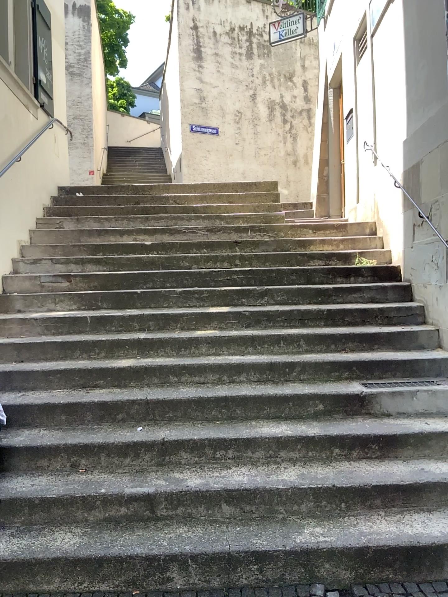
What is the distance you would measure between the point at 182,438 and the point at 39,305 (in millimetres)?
2037

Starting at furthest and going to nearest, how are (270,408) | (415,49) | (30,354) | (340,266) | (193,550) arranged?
(340,266), (415,49), (30,354), (270,408), (193,550)

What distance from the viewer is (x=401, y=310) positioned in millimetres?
4117

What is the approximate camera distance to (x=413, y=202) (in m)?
4.28

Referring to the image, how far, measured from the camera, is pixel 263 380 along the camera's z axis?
343cm

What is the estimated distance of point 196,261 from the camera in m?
4.93

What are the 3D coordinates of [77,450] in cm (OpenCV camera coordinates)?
(-86, 89, 291)

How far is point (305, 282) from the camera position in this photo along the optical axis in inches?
178

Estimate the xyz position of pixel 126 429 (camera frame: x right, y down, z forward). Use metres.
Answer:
(-0.60, 0.81, 3.05)

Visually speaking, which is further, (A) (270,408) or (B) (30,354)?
(B) (30,354)

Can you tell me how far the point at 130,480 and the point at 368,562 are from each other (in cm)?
125

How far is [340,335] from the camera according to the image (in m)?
3.84

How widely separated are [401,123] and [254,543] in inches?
145

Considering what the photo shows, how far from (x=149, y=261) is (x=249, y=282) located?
1.09m

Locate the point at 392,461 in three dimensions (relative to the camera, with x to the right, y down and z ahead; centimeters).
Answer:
(93, 92, 279)

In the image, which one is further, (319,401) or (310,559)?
(319,401)

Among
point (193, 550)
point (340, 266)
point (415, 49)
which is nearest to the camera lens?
point (193, 550)

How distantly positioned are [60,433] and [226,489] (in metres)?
1.08

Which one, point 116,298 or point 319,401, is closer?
point 319,401

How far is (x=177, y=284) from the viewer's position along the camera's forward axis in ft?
14.8

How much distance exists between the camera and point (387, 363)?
358cm

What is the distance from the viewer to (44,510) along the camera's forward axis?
8.50 feet

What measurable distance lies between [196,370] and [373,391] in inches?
47.7
